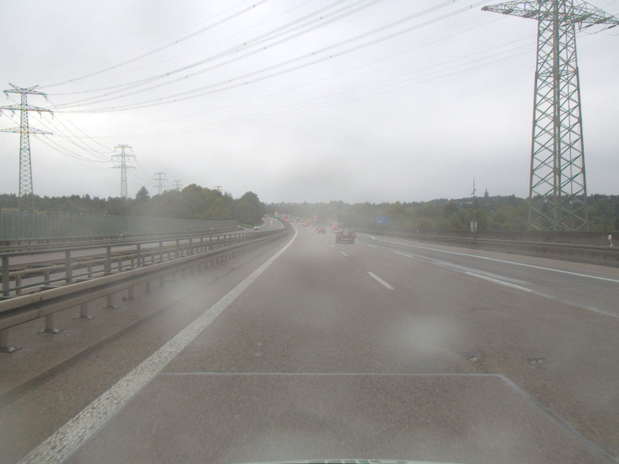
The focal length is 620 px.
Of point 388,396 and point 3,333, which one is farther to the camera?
point 3,333

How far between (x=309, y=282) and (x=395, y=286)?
99.7 inches

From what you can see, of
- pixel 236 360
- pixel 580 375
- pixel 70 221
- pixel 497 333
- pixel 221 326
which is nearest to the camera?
pixel 580 375

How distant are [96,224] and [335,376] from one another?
73.1 m

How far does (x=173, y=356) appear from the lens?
755cm

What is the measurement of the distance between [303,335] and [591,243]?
29.9 meters

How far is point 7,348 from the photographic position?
7.45m

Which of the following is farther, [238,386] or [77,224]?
[77,224]

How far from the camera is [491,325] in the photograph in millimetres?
9983

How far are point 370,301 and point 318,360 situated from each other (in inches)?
232

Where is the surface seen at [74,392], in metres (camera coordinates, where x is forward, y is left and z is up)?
(5.91, 2.20, -1.43)

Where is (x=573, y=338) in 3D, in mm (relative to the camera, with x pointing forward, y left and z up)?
(8905, -3797, -1465)

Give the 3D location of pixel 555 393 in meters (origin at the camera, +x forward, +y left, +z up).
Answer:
(5.94, -2.36, -1.48)

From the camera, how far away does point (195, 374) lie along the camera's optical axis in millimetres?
6570

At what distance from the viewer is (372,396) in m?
5.79

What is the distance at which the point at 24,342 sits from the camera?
7.93 metres

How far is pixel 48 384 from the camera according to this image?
6124 mm

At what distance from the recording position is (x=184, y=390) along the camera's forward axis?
6.08 m

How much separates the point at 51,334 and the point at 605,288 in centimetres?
1382

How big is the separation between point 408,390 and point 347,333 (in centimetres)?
338

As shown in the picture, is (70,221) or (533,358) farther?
(70,221)

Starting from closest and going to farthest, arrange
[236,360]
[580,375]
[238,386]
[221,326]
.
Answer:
1. [238,386]
2. [580,375]
3. [236,360]
4. [221,326]

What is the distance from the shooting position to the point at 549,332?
30.8 ft
